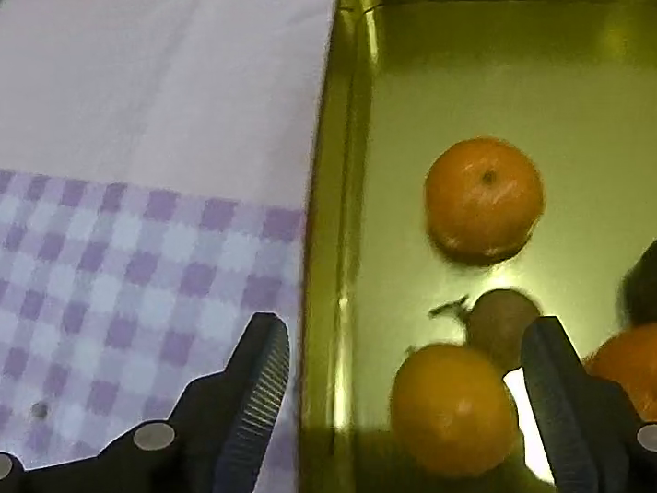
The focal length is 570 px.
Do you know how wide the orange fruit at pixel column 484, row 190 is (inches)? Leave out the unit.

1.5

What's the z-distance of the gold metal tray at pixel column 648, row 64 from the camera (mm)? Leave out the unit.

223

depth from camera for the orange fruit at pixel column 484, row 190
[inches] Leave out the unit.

6.8

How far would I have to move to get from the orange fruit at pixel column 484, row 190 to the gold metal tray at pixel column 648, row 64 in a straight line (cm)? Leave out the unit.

10.8

